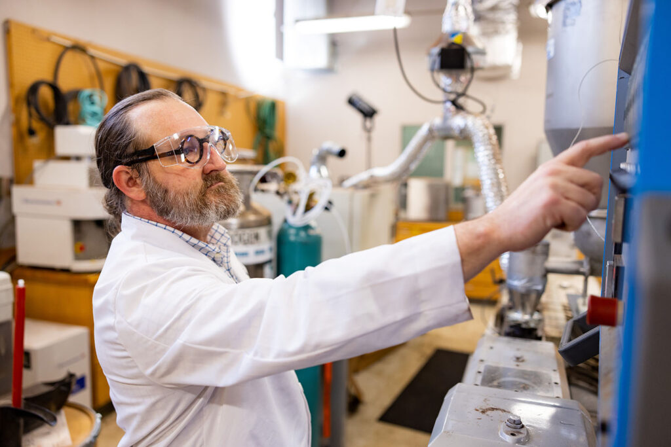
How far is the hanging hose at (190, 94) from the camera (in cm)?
399.2
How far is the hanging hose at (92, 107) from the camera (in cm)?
281.8
